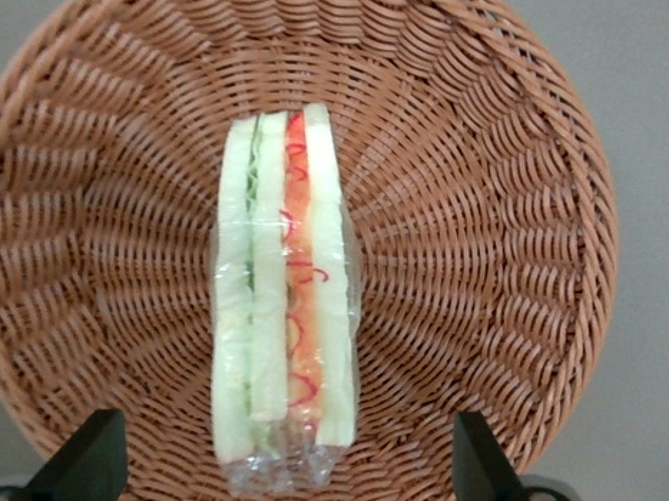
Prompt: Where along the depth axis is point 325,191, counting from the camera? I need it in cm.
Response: 22.3 centimetres.

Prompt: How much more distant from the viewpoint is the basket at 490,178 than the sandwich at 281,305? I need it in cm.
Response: 8.1 centimetres.

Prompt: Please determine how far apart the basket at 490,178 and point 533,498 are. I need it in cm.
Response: 19.8 centimetres.

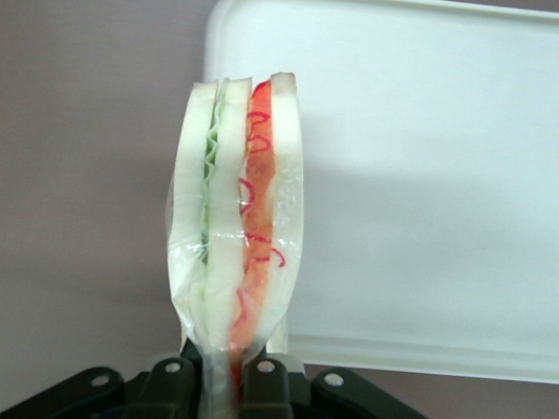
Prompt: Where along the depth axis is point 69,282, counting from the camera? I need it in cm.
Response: 30.6 centimetres.

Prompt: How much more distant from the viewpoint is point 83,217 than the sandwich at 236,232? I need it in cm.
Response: 16.2 centimetres.

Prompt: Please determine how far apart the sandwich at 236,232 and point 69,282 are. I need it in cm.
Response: 23.6 centimetres.

